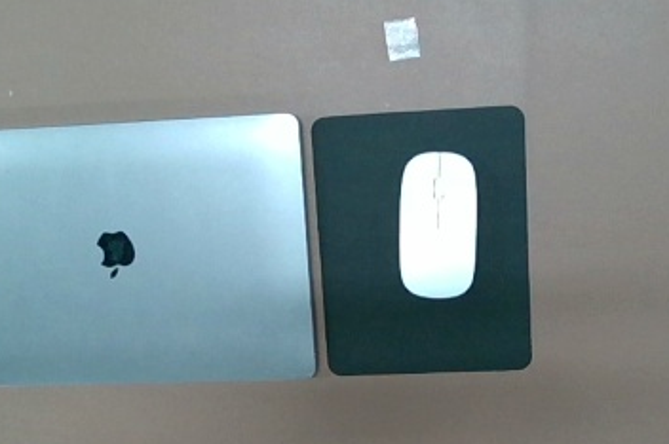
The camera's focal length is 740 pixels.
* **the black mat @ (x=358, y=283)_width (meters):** 0.162
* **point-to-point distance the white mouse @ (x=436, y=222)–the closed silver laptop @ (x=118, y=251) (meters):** 0.252
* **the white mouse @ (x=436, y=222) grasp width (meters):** 0.059
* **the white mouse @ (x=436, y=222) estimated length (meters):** 0.114
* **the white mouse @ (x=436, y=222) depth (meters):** 0.570
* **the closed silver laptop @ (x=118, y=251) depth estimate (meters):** 0.584
